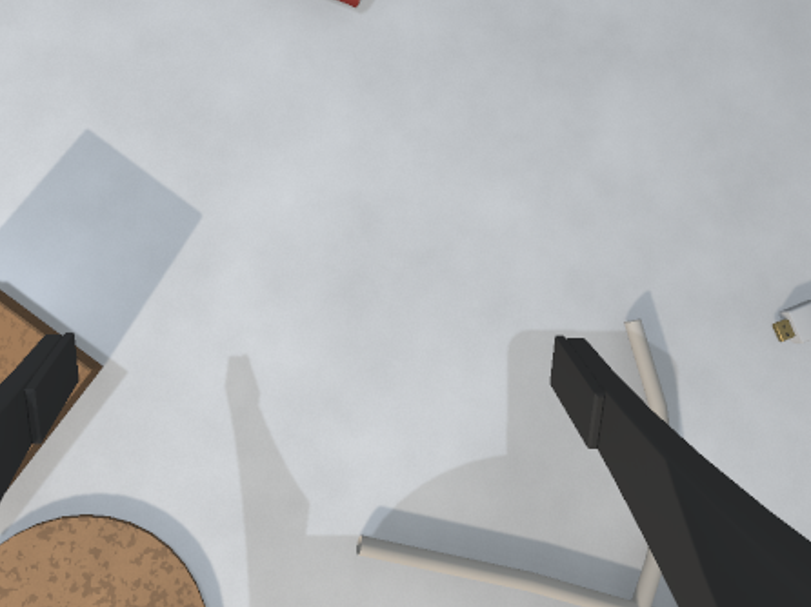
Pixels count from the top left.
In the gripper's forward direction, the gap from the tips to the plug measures 14.1 cm.
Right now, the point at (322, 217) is 13.8 cm from the gripper tips.
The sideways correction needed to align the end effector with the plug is 21.1 cm to the right.
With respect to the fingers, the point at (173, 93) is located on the left.
